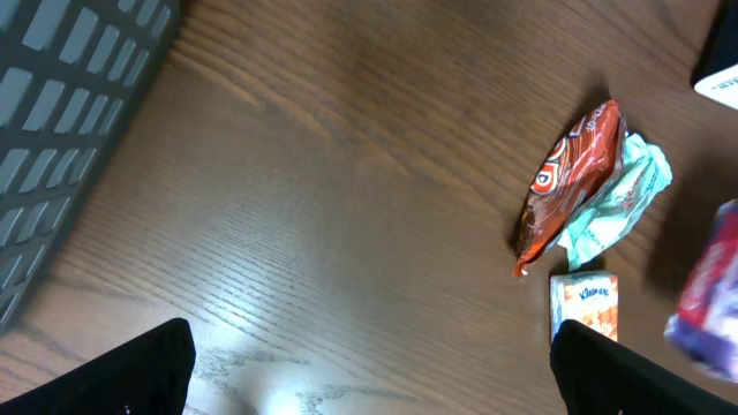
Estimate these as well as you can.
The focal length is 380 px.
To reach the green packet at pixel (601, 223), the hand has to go right.
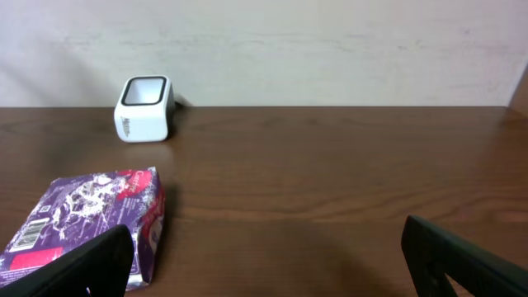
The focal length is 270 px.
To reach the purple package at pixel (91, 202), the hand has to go left.
